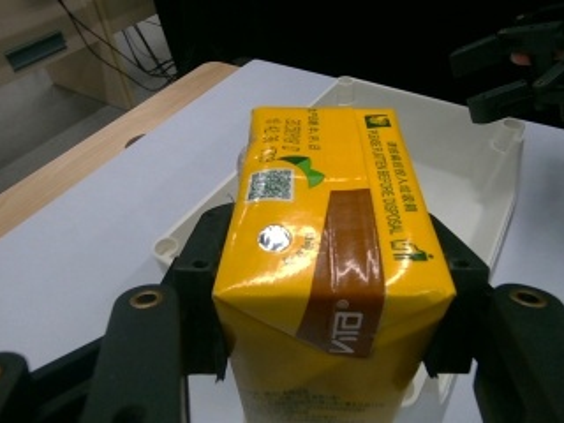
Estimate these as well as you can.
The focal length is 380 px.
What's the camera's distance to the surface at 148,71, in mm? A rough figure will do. 1758 millimeters
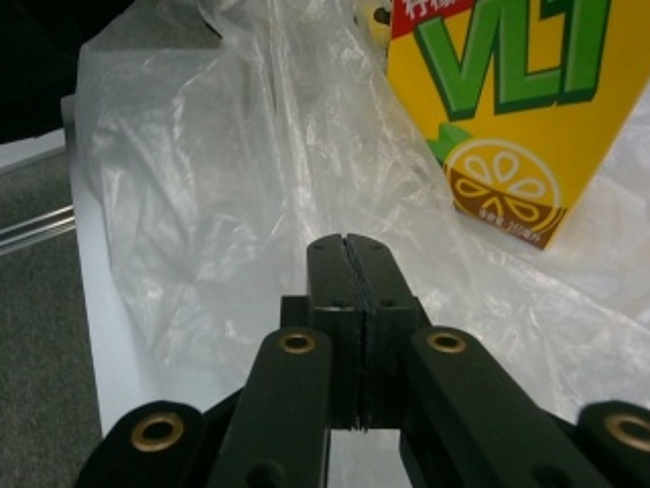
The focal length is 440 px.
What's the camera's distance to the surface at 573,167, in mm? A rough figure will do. 118 millimeters
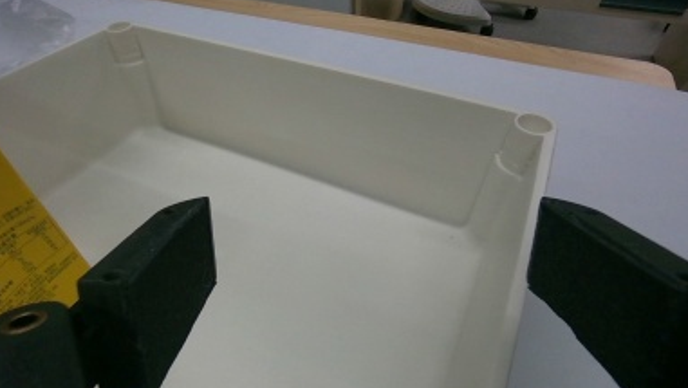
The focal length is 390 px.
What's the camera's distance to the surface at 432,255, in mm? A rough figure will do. 223 millimeters
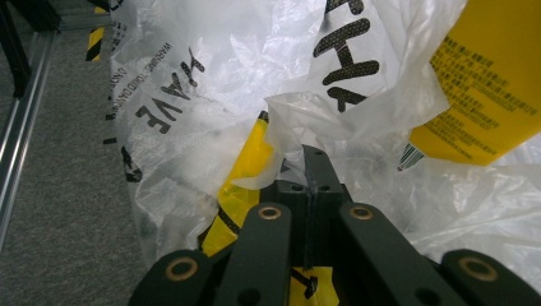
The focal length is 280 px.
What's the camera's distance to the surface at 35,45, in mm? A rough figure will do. 1069 millimeters
